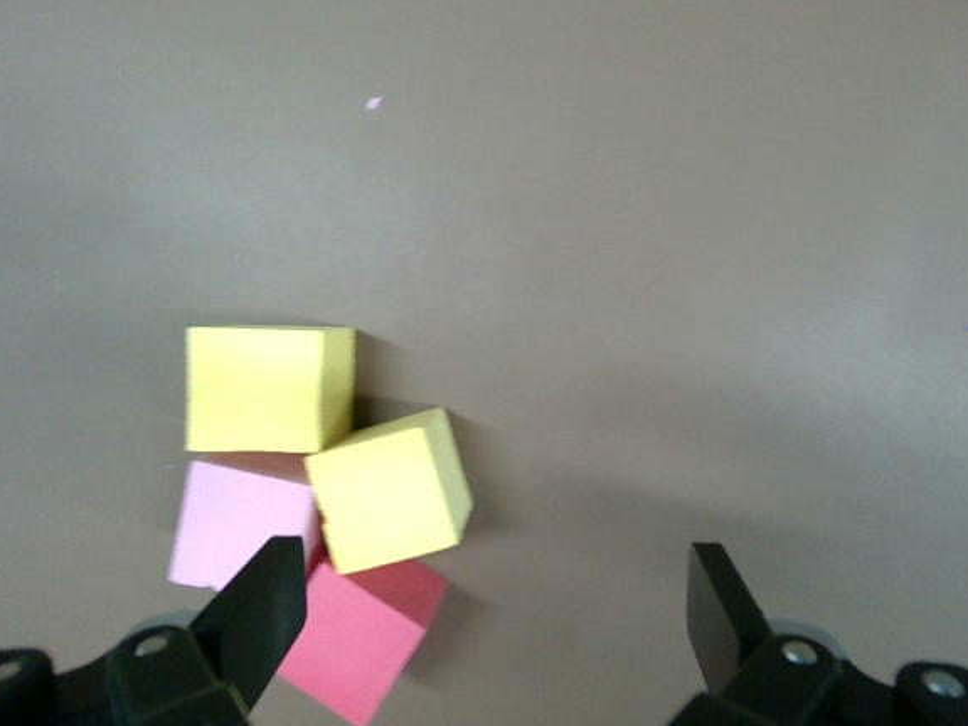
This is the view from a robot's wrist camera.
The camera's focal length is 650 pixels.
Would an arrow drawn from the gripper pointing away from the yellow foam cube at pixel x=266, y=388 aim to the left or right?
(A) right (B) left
(A) right
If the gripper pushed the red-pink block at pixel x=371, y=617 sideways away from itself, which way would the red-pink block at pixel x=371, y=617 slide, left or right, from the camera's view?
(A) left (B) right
(A) left
